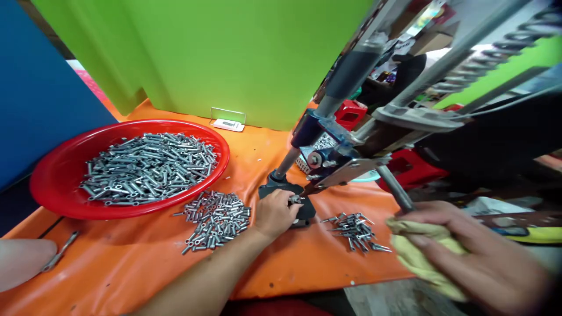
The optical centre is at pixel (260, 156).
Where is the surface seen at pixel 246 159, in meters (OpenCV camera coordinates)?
(-0.049, 0.013, 0.472)

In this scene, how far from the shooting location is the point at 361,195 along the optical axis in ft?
1.43

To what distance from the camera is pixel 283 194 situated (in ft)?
0.97

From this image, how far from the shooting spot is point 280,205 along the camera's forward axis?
10.87 inches

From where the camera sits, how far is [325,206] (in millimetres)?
394

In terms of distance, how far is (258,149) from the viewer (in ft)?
1.73

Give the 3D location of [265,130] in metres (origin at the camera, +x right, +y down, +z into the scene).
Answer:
(0.018, -0.159, 0.627)

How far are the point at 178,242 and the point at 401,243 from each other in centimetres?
36.8

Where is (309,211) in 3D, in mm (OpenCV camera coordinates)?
(121, 181, 340)

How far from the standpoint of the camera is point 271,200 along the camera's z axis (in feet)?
0.94

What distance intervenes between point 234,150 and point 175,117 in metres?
0.35

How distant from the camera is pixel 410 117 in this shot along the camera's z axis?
96mm

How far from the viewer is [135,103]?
1.829 feet

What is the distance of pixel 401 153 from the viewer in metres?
1.18
